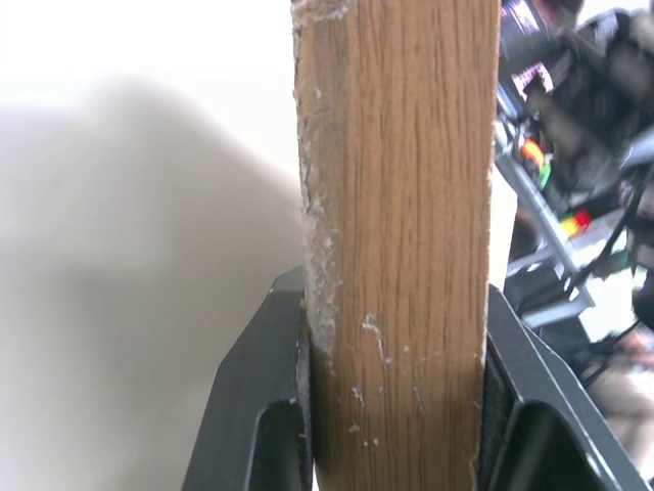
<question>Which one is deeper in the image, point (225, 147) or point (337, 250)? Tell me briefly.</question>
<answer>Between point (337, 250) and point (225, 147), the greater distance from the camera belongs to point (225, 147).</answer>
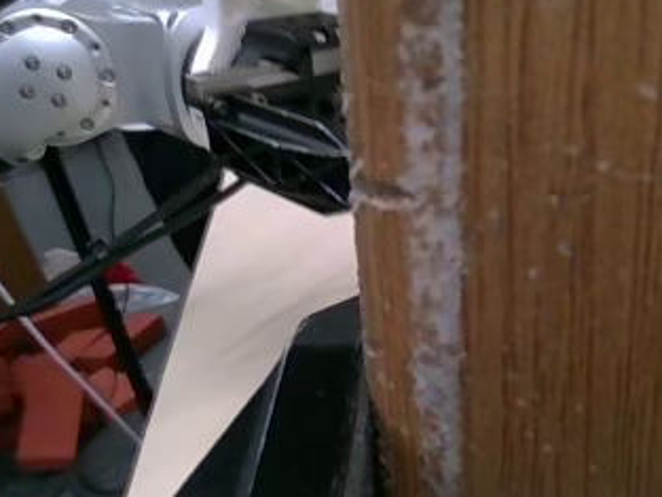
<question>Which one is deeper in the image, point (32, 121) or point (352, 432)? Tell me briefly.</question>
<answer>Between point (352, 432) and point (32, 121), the greater distance from the camera belongs to point (32, 121).</answer>
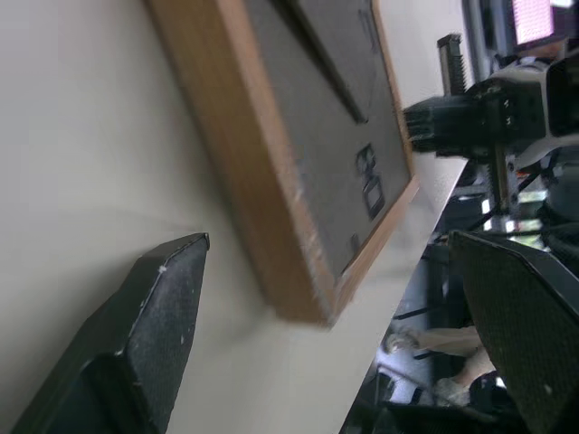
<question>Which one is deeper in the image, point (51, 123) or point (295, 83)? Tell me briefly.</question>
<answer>Between point (295, 83) and point (51, 123), the greater distance from the camera belongs to point (295, 83).</answer>
